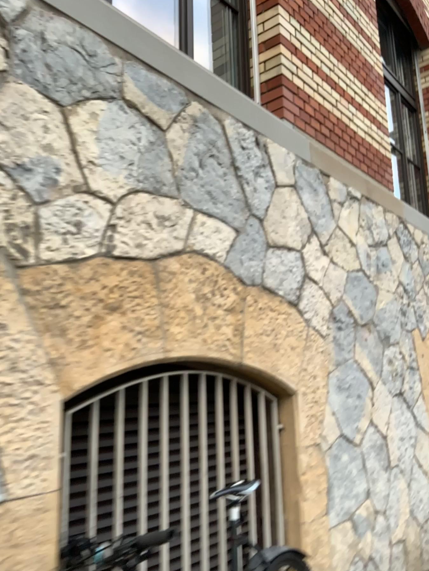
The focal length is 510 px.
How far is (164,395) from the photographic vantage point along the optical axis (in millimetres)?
1972

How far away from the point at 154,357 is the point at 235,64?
94.4 inches

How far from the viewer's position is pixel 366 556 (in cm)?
289

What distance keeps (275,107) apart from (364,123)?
1.18m

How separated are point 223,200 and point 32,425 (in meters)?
1.30

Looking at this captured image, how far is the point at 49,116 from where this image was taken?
1.68 meters

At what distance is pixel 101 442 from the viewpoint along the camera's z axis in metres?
1.98

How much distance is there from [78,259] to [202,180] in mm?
773

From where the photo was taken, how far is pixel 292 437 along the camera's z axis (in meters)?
2.48

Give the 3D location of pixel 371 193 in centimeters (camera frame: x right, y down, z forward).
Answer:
(111, -65, 358)

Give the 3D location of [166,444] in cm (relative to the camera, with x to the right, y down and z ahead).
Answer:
(-19, 63, 202)

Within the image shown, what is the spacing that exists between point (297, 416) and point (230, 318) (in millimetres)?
668

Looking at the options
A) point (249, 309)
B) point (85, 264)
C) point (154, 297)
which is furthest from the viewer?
point (249, 309)

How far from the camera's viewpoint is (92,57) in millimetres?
1851

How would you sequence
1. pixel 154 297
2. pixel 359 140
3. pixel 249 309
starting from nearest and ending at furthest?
pixel 154 297 < pixel 249 309 < pixel 359 140

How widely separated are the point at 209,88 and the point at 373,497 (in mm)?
2475

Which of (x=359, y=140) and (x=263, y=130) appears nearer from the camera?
(x=263, y=130)

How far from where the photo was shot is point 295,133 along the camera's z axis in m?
2.92

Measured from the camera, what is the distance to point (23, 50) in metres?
1.64

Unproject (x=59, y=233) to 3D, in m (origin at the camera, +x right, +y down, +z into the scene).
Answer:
(-0.50, -0.17, 1.65)

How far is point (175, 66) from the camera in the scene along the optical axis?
2.23m

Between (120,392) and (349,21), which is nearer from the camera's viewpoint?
(120,392)
